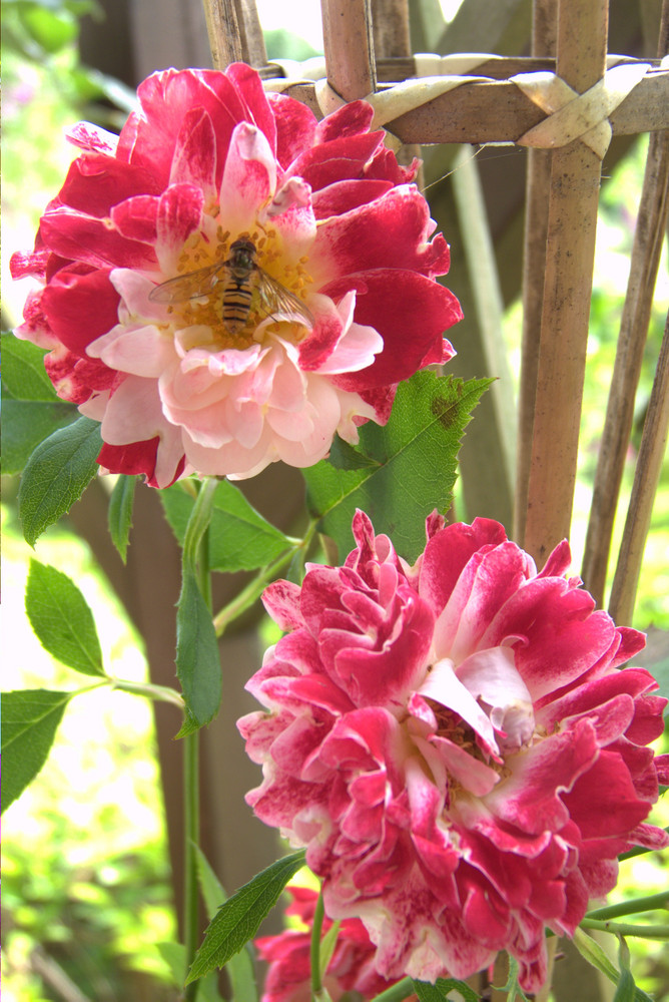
If I'm looking through this camera, how far away is the green leaf seen at [400, 464] (metres)?
=> 0.212 meters
Hey, how wide's the pink and red rose seen at [192, 225] (metres)?
=> 0.058 meters
What is the distance between the camera and the pink and red rose seen at [192, 225] (metres)?
=> 0.183 meters
Looking at this picture, how long is the hoverfly (metres)?
=> 0.022 meters
